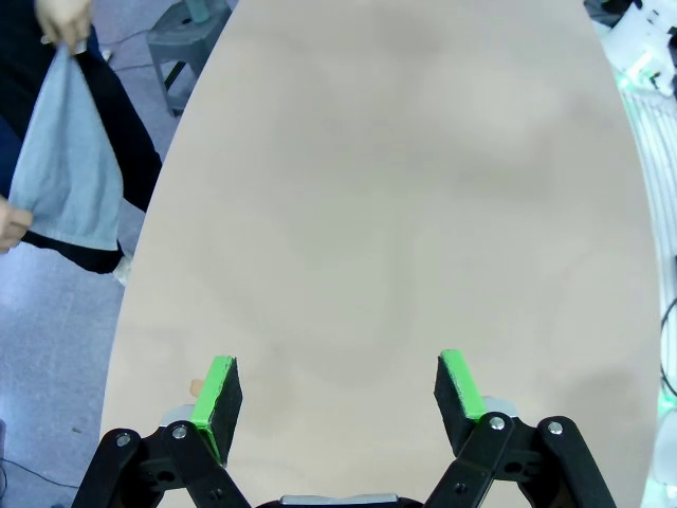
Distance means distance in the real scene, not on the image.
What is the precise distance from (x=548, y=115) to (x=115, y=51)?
2.144 metres

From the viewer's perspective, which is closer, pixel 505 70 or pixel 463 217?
pixel 463 217

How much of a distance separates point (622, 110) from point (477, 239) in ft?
1.152

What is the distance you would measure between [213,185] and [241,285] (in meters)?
0.113

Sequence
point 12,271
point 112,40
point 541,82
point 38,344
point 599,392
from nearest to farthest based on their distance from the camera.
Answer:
point 599,392
point 541,82
point 38,344
point 12,271
point 112,40

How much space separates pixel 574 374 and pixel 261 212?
1.165 feet

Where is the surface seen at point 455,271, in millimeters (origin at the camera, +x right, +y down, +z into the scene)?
(112, 10, 354)

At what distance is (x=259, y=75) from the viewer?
1.401 feet

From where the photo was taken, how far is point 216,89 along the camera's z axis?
16.64 inches

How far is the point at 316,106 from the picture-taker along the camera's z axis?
16.16 inches

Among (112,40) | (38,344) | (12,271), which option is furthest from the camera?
(112,40)

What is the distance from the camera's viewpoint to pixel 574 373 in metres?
0.323

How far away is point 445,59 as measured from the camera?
1.428 ft

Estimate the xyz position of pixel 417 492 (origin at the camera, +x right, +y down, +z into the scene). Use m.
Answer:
(0.071, 0.206, 0.295)

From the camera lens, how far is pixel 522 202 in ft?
1.233

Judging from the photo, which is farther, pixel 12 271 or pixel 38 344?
pixel 12 271

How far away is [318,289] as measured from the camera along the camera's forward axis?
0.350m

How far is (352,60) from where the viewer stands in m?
0.432

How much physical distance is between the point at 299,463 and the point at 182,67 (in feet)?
5.317

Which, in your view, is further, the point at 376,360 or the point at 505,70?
the point at 505,70

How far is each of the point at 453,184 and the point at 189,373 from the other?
0.319m

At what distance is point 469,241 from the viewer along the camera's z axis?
0.363 meters

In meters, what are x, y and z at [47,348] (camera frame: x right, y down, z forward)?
(-1.151, 0.347, 1.186)
